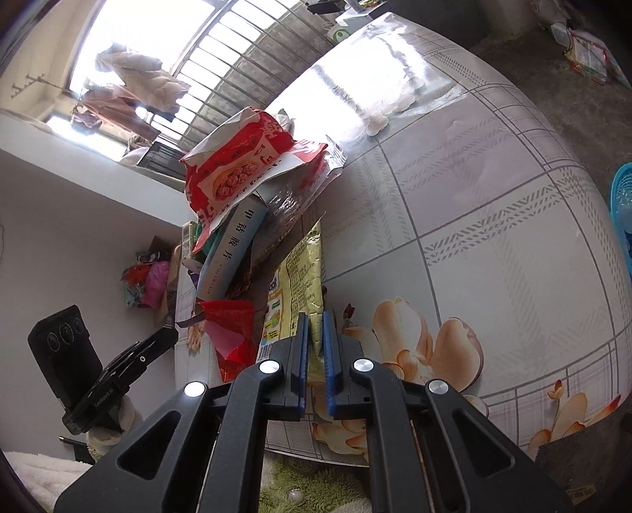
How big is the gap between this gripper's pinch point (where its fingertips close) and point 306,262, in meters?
0.039

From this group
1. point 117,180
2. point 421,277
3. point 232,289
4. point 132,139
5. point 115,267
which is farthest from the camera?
point 132,139

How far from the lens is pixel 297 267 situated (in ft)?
0.504

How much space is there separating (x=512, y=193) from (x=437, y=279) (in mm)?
69

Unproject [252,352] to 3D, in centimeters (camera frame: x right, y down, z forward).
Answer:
(-5.6, 8.4, 20.8)

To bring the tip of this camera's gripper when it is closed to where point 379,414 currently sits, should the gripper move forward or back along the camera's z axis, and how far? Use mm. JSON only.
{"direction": "back", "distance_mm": 74}

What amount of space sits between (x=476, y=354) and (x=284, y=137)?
312 mm

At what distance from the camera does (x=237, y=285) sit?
26.3cm

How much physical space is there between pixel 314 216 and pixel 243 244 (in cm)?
8.7

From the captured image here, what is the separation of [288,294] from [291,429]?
0.110 m

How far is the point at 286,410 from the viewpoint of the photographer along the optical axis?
0.213ft

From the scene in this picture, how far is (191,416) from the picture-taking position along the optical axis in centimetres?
5.2

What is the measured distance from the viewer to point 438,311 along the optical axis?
4.58 inches

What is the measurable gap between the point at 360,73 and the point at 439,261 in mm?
270

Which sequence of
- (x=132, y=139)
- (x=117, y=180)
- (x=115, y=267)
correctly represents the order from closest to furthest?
(x=117, y=180)
(x=115, y=267)
(x=132, y=139)

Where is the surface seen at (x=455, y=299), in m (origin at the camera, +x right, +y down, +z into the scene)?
(0.075, 0.020, 0.111)

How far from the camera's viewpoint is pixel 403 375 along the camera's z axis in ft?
0.384

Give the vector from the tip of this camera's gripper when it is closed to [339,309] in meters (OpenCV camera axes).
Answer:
(0.017, -0.002, 0.036)

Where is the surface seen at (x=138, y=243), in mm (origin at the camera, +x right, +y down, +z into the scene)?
(-1125, -111, 1265)

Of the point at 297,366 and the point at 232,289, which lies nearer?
the point at 297,366

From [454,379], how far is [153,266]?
154.5 centimetres

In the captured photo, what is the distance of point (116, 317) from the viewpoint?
1.194m

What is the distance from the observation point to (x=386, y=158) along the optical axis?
0.576 feet

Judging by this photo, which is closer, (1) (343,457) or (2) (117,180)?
(1) (343,457)

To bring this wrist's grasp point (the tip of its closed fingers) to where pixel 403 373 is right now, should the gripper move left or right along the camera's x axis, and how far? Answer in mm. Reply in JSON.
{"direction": "right", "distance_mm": 48}

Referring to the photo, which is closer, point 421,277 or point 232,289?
point 421,277

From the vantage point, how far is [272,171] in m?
0.217
